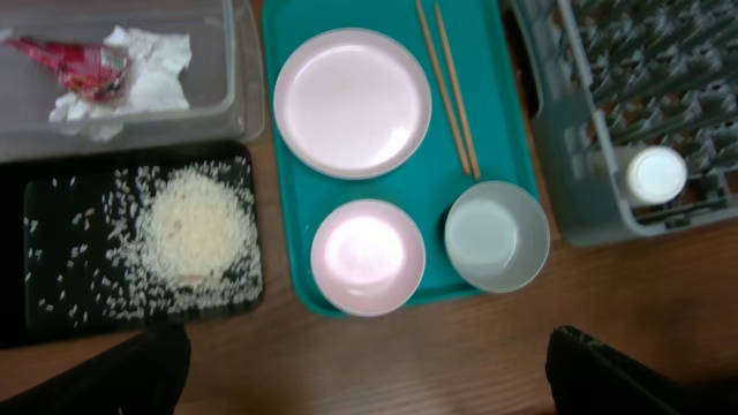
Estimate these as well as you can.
Is the plate located at (x=352, y=90) sitting left or right of the fingertips?
left
gripper has to go right for the thin wooden chopstick located at (x=457, y=140)? Answer yes or no.
Yes
How far the fingers are from the pale pink bowl located at (x=367, y=255) (meters)? Leave out the unit.
0.339
how far ahead of the gripper tips is the plate located at (x=352, y=90) along its axis
Use meters. Leave out the unit.
0.407
Tell me the along-axis distance from the gripper's tips to the thin wooden chopstick located at (x=457, y=140). Use meters. Leave out the unit.
0.385
